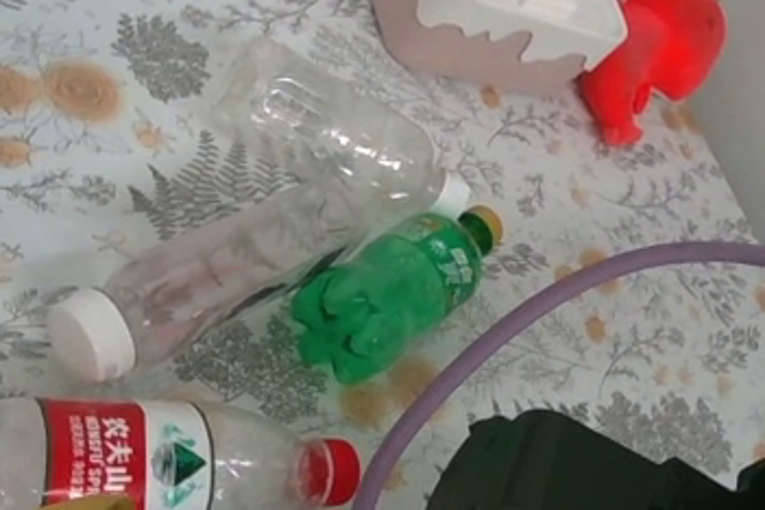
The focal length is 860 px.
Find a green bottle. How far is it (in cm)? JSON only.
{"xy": [391, 304], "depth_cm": 45.4}
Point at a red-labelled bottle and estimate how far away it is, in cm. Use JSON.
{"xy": [142, 463], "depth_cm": 32.5}
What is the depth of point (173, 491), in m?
0.33
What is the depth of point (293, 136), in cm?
53.1
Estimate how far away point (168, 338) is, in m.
0.38
